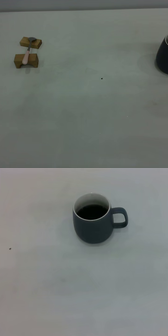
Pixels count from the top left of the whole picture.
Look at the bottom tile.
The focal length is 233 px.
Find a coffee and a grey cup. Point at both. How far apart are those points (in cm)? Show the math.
Coffee: pixel (91, 211), depth: about 56.9 cm
Grey cup: pixel (93, 220), depth: about 49.4 cm
Gap in the image plane: about 3.8 cm
Depth gap = 56.9 - 49.4 = 7.5 cm
Straight-line distance = sqrt(gap in the image plane^2 + depth gap^2) = sqrt(3.8^2 + 7.5^2) = 8.4 cm
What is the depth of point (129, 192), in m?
0.647
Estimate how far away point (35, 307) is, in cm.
48.7
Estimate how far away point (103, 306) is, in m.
0.488
